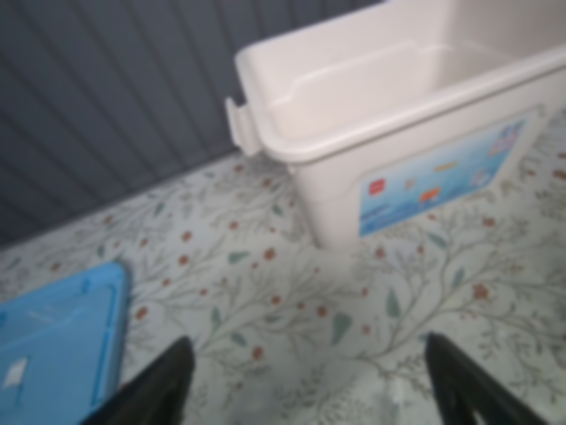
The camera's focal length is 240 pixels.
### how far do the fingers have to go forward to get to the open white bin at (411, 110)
Roughly 11.1 cm.

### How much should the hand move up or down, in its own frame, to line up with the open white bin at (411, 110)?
7.3 cm up.

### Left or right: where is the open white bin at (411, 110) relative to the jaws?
Right.

